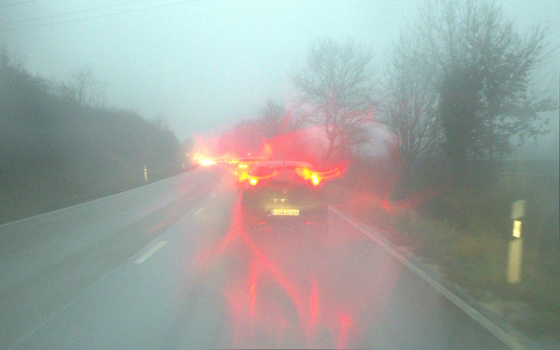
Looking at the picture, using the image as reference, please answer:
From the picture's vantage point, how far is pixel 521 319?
985 cm

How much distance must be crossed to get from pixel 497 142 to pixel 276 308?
707 inches

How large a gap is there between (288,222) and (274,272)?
910mm

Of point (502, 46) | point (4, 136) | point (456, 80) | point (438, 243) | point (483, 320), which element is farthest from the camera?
point (4, 136)

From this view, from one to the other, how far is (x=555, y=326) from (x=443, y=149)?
29.7 meters

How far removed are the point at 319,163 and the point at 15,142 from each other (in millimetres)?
27046

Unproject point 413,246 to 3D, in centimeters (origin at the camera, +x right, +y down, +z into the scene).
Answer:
(235, 129, 1733)

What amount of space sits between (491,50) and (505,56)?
0.55m

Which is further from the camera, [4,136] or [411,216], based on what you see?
[4,136]

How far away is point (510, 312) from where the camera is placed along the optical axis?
1019cm

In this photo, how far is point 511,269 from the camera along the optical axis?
11432 mm

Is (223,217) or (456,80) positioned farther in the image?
(456,80)

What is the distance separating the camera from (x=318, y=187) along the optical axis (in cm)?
1775

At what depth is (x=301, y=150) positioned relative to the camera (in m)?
17.6

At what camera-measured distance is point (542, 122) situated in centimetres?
3348

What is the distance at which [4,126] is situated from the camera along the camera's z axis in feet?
135

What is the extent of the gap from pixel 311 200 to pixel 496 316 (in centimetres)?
791

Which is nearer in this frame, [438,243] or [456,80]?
[438,243]

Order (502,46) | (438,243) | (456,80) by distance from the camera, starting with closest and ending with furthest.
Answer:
(438,243) → (502,46) → (456,80)

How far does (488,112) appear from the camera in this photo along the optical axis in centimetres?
3289

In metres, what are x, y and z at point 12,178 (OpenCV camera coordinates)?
(-10.39, 0.28, 39.07)

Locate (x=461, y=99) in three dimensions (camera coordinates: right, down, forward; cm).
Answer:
(633, -246, 3444)

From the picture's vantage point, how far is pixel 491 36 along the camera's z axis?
111 ft
